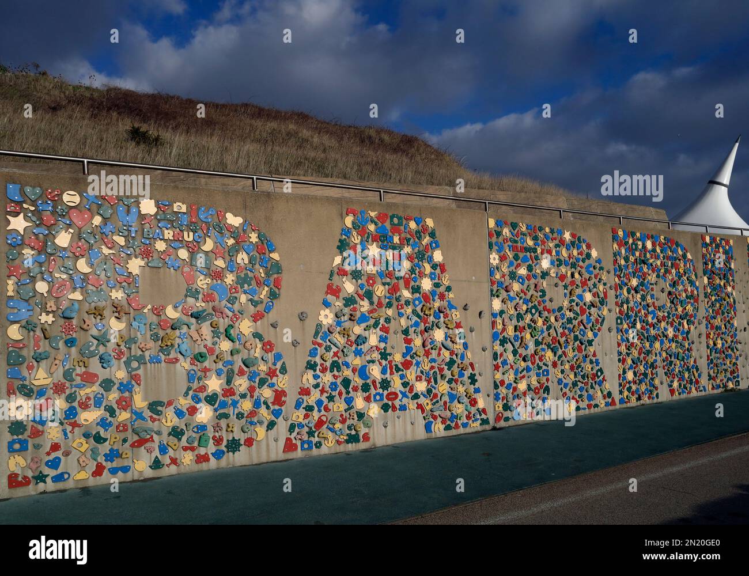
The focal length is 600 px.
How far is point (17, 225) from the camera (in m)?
6.79
